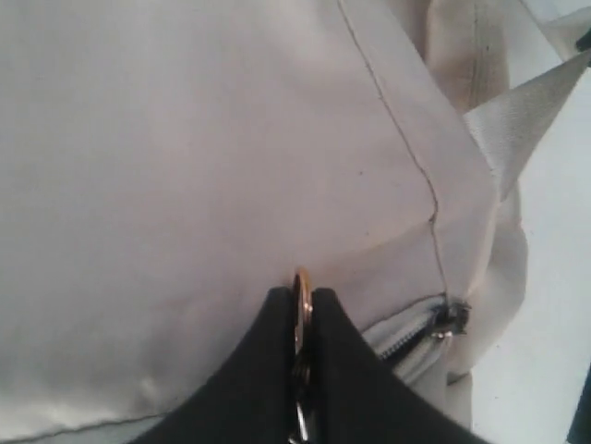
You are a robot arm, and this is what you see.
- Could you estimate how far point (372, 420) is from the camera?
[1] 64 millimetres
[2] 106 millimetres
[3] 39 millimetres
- [1] 64 millimetres
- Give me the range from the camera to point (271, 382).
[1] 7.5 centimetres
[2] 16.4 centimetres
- [1] 7.5 centimetres
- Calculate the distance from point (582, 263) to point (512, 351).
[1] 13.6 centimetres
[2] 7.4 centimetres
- [2] 7.4 centimetres
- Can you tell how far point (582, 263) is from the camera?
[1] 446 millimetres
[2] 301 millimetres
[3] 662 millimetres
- [2] 301 millimetres
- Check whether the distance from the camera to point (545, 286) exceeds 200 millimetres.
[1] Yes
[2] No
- [1] Yes
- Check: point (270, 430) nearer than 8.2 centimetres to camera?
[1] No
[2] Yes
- [2] Yes
